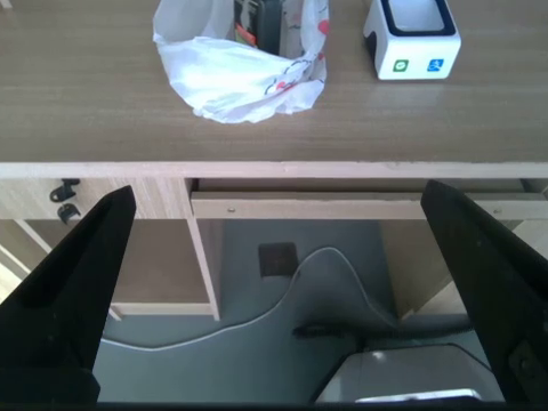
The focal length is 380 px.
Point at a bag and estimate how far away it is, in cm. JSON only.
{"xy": [240, 85], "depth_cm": 41.5}
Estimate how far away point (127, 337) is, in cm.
100.6
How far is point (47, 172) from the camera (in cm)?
43.3
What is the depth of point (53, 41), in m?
0.549
